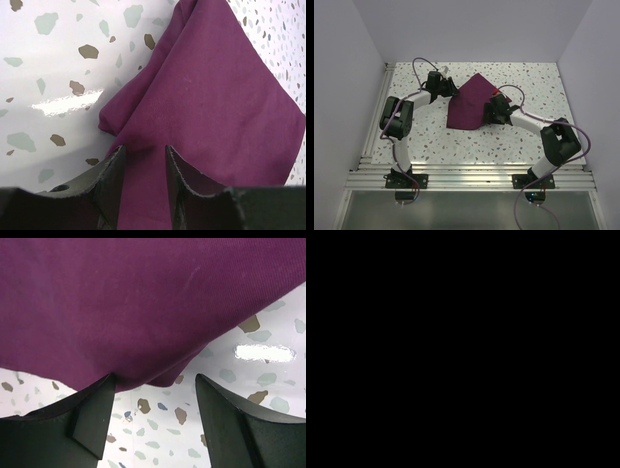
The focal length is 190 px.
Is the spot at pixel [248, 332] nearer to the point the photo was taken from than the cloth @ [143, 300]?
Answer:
no
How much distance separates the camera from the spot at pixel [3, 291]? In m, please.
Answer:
0.186 meters
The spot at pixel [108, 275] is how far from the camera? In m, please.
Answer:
0.108 meters
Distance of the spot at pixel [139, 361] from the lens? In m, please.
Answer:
0.121 meters
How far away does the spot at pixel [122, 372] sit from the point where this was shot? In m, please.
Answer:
0.134 meters
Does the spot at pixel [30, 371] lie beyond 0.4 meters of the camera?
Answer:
no
